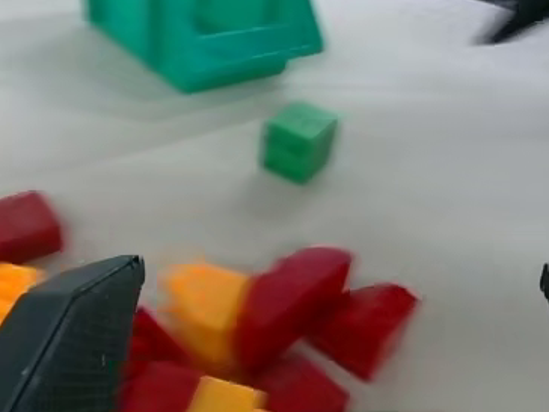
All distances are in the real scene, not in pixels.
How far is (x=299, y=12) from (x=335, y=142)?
0.114m

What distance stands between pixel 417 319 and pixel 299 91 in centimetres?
22.4

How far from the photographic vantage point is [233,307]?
21.0 cm

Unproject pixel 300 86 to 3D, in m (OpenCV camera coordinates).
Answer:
(0.020, -0.085, 0.434)

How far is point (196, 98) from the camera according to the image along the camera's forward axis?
0.403 metres

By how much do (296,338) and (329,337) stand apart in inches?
0.51

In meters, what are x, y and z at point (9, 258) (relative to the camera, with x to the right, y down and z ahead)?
(-0.107, 0.022, 0.245)

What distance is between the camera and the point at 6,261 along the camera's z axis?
0.804 feet

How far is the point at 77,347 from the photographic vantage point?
0.073 m

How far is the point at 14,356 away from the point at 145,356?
0.138 meters

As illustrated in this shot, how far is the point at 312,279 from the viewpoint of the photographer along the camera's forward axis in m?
0.220

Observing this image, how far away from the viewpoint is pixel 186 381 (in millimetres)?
181

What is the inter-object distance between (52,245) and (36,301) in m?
0.191

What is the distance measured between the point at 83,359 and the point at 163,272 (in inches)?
7.23

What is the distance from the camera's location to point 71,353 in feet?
0.232

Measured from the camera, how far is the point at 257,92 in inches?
16.49

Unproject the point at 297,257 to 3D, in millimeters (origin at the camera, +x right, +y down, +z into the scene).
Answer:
(9, 20, 229)

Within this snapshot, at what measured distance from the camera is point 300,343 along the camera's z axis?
228mm
